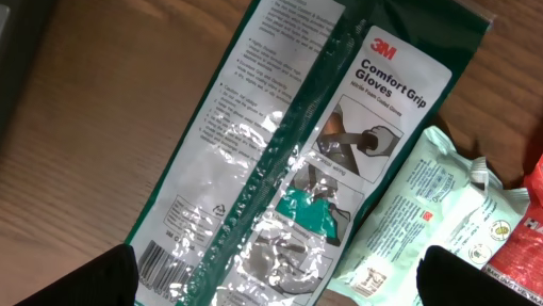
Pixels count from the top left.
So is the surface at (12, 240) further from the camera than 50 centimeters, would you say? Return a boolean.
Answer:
False
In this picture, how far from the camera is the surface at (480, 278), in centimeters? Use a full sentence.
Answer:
In camera coordinates, the surface at (480, 278) has a depth of 7.3 centimeters.
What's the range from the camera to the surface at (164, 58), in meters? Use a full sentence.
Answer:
The distance from the camera to the surface at (164, 58) is 0.232 meters.
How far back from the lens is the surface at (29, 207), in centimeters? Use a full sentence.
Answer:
From the viewpoint of this photo, the surface at (29, 207) is 25.3 centimeters away.
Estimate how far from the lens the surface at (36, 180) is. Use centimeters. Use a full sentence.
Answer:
In this image, the depth of the surface at (36, 180) is roughly 25.0 centimeters.
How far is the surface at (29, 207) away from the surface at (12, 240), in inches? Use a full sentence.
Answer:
The direct distance between the surface at (29, 207) and the surface at (12, 240) works out to 1.2 inches.
